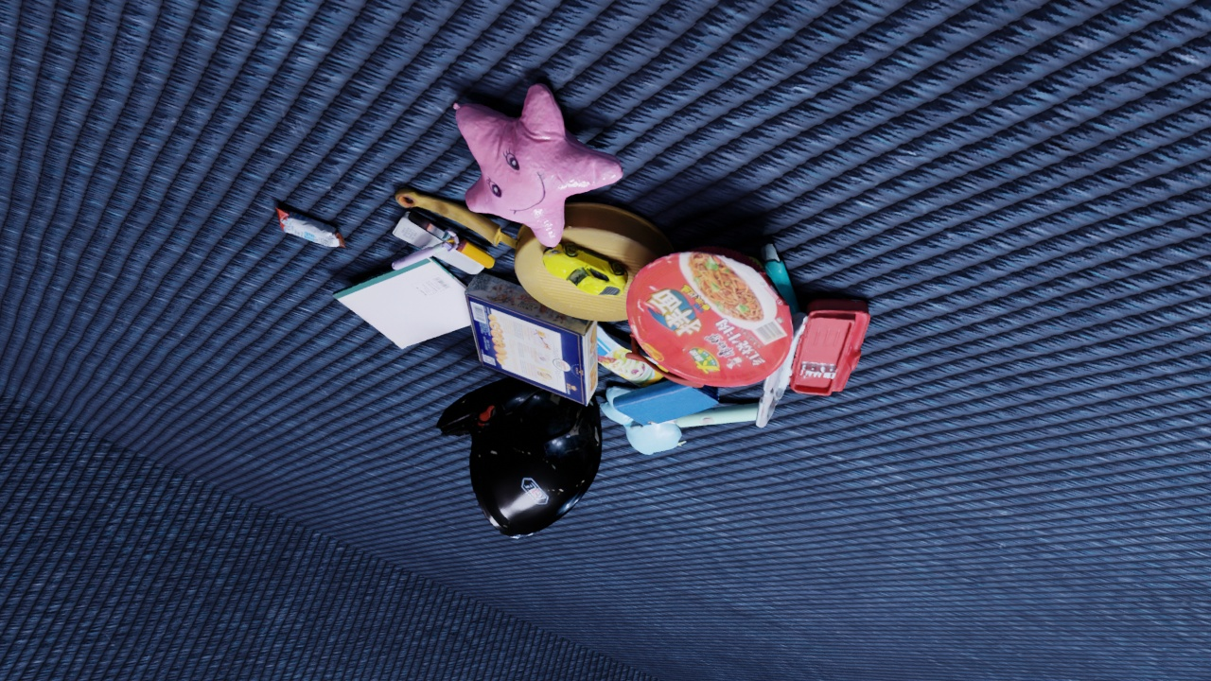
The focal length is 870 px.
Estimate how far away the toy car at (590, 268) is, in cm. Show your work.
Endpoints: (543, 253), (626, 286)
Physical span ≈ 10.5 cm
Span in pixels = √((626 − 543)² + (286 − 253)²) = 89 px
Depth = focal length × physical span ÷ span in pixels = 870 × 10.5 ÷ 89 = 102.6 cm
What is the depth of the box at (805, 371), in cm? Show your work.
Endpoints: (838, 299), (763, 427)
Physical span ≈ 18.6 cm
Span in pixels = √((838 − 763)² + (427 − 299)²) = 148 px
Depth = focal length × physical span ÷ span in pixels = 870 × 18.6 ÷ 148 = 109.3 cm
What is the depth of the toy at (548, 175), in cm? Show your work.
Endpoints: (454, 104), (564, 221)
Physical span ≈ 17.0 cm
Span in pixels = √((564 − 454)² + (221 − 104)²) = 161 px
Depth = focal length × physical span ÷ span in pixels = 870 × 17.0 ÷ 161 = 91.9 cm
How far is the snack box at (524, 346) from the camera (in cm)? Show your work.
Endpoints: (469, 312), (597, 364)
Physical span ≈ 19.5 cm
Span in pixels = √((597 − 469)² + (364 − 312)²) = 138 px
Depth = focal length × physical span ÷ span in pixels = 870 × 19.5 ÷ 138 = 122.9 cm
